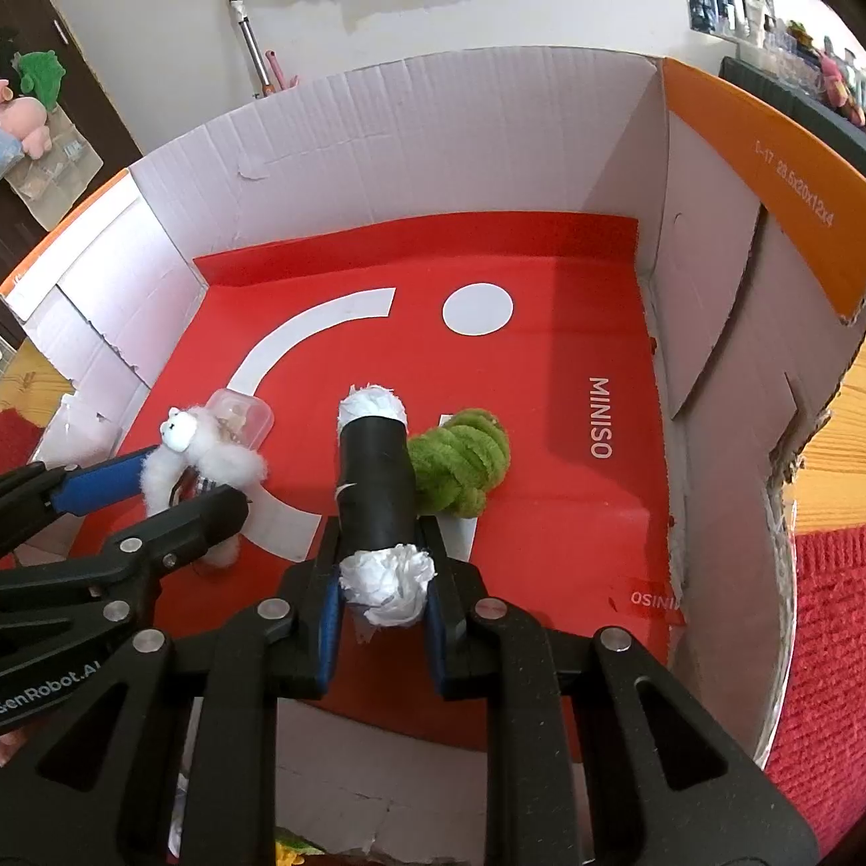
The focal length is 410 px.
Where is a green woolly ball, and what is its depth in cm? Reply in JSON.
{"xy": [460, 458], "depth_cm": 11.6}
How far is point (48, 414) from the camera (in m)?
0.269
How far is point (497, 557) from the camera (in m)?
0.116
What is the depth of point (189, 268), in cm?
23.6
